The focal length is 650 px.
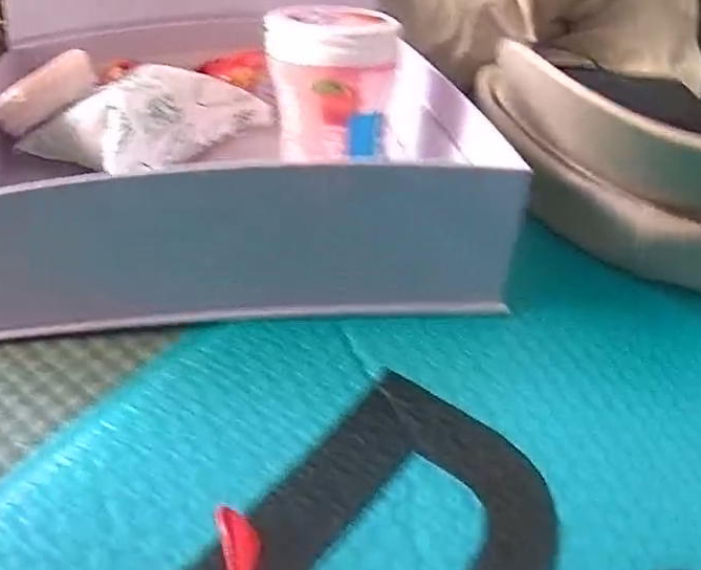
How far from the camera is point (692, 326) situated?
0.259 m

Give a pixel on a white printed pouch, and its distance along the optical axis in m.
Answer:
[153, 128], 0.270 m

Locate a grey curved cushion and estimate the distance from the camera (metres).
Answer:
(648,202), 0.254 metres

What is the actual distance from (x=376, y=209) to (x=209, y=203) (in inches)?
2.09

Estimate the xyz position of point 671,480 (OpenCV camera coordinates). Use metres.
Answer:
(0.109, 0.055, 0.188)

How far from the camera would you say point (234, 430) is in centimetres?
18.3

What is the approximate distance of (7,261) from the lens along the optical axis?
192 millimetres

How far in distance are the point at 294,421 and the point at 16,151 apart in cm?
23.0

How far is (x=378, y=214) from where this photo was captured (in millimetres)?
210

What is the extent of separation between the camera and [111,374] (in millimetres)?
200

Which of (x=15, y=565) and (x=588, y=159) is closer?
(x=15, y=565)

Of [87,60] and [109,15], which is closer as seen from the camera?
[87,60]

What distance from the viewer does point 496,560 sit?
0.522ft

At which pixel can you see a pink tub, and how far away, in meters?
[333, 74], 0.246 meters

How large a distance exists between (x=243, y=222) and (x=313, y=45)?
8.5cm

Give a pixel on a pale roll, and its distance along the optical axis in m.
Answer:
(44,89), 0.280 m

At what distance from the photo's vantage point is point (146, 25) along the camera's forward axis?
1.174 feet

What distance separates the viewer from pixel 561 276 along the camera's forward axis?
0.269 m

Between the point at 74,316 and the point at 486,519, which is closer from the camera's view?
the point at 486,519

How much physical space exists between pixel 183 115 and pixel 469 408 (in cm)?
17.7

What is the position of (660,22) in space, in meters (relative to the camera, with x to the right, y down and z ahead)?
(0.253, -0.220, 0.441)

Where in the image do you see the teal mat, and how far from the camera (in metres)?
(669, 495), 0.184 metres
